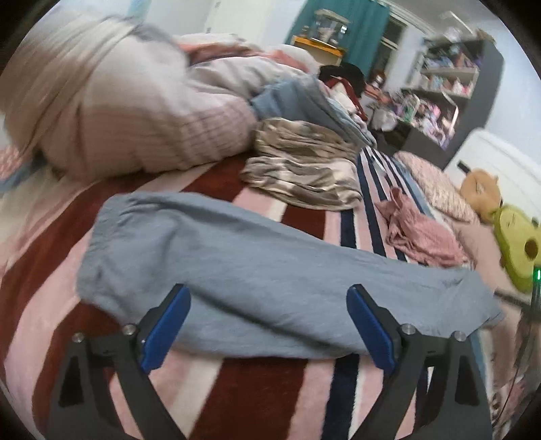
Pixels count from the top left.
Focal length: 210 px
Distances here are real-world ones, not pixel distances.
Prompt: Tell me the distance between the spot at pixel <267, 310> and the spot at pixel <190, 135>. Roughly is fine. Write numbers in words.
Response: nine inches

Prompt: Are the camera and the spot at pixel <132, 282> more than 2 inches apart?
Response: yes

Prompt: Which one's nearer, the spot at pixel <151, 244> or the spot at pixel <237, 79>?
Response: the spot at pixel <151, 244>

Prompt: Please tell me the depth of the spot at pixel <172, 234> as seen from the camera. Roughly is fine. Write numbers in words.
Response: seven inches

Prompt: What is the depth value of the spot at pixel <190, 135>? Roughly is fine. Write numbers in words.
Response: ten inches

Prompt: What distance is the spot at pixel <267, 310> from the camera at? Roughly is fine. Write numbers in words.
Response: six inches

